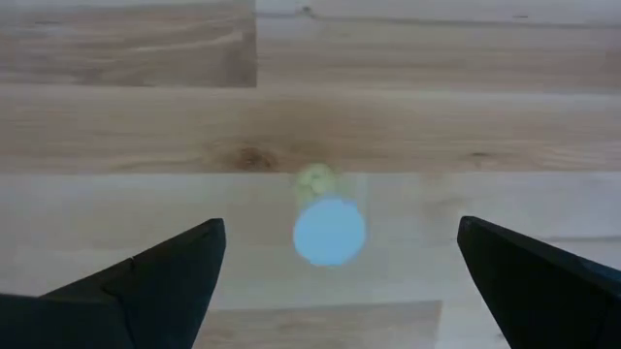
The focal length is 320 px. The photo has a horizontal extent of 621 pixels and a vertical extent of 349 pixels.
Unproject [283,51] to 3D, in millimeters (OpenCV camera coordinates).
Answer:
(-14, -61, 152)

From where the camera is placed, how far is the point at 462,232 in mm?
106

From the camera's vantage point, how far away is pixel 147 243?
0.175 meters

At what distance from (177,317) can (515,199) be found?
192 millimetres

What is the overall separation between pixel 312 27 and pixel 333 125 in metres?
0.048

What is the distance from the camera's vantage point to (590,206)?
19.4cm

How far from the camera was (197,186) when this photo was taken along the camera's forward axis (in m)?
0.168

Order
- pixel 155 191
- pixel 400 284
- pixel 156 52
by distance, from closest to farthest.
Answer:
pixel 156 52, pixel 155 191, pixel 400 284

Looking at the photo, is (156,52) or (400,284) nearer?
(156,52)

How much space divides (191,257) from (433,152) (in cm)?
13.9

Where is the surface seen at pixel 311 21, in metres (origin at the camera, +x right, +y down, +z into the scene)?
(-0.001, -0.074, 0.149)

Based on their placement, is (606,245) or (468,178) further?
(606,245)

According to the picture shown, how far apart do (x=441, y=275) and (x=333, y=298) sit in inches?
2.79

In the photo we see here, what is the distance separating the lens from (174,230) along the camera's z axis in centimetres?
17.4

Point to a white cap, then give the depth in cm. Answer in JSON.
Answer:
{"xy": [330, 231], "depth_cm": 11.2}

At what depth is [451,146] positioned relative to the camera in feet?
0.570

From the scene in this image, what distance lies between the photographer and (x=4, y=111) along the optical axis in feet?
0.487

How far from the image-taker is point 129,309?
6.0cm
